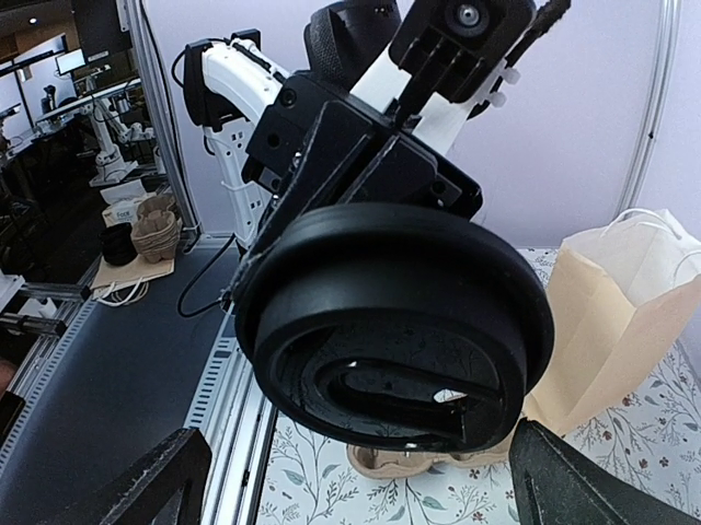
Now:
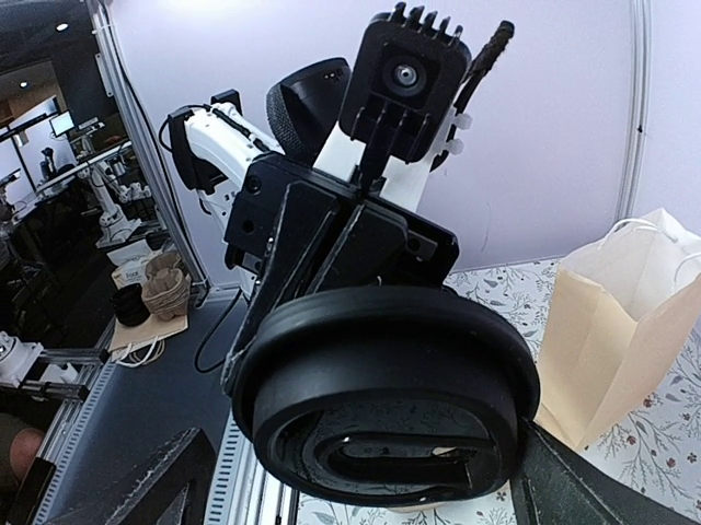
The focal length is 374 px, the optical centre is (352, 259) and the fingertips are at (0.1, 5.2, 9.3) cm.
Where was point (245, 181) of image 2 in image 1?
[280, 93]
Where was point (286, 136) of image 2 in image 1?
[328, 59]
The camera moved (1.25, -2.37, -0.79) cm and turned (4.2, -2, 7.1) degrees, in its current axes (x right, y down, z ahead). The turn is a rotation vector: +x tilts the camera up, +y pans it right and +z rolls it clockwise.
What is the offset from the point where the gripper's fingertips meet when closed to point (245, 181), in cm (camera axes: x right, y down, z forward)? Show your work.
Same point in image 1: (280, 93)
Lens distortion: too large to triangulate
Depth: about 15.2 cm
Right of the camera: about -4.5 cm
Down from the camera: about -3.4 cm
Offset = (right, down, depth) - fingertips = (-4.5, -3.4, 15.2) - (0.1, 5.2, 9.3) = (-4.6, -8.6, 5.9) cm
Would the fingertips close on that exact spot? no
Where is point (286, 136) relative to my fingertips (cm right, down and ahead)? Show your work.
Same point in image 1: (328, 59)
Lens distortion: too large to triangulate
Depth: about 21.9 cm
Right of the camera: about -4.0 cm
Down from the camera: about -7.6 cm
Offset = (right, down, depth) - fingertips = (-4.0, -7.6, 21.9) - (0.1, 5.2, 9.3) = (-4.1, -12.8, 12.6) cm
Would the fingertips close on that exact spot? no
